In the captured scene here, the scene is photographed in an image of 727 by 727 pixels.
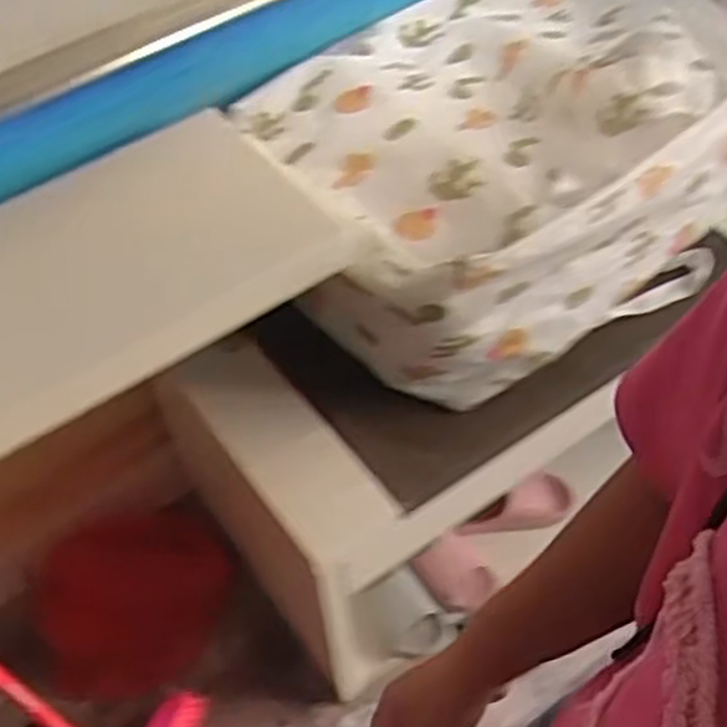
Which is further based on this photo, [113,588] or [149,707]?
[113,588]

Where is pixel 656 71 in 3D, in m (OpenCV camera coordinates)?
(0.349, -0.346, 1.124)

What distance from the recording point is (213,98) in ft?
3.963

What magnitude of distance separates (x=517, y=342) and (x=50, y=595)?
968 millimetres

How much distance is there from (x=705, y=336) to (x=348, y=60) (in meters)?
0.960

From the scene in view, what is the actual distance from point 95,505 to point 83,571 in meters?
0.127

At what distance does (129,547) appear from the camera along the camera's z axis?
1633 mm

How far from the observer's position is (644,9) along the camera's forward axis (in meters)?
1.299

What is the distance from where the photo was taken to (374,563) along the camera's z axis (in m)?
1.122

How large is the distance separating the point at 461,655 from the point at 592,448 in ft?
2.988

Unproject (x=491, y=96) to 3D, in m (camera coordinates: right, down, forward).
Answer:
(0.161, -0.336, 1.184)

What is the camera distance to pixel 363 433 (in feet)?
3.806

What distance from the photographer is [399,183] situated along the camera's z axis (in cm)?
111.5

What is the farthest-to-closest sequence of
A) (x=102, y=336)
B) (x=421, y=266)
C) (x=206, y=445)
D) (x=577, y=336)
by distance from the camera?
(x=206, y=445) → (x=577, y=336) → (x=421, y=266) → (x=102, y=336)

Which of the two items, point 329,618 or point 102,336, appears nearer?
point 102,336

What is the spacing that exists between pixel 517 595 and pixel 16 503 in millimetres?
1137

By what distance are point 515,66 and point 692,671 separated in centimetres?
103.0

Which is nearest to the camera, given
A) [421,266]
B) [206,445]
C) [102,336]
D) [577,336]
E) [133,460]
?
[102,336]

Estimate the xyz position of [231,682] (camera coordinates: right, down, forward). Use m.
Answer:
(-0.213, 0.517, 1.452)

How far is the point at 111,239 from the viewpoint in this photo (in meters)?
1.033

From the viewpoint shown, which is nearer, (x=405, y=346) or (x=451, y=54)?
(x=405, y=346)

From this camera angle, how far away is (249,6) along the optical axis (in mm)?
1162

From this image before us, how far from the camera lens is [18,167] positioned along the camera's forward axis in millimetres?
1094
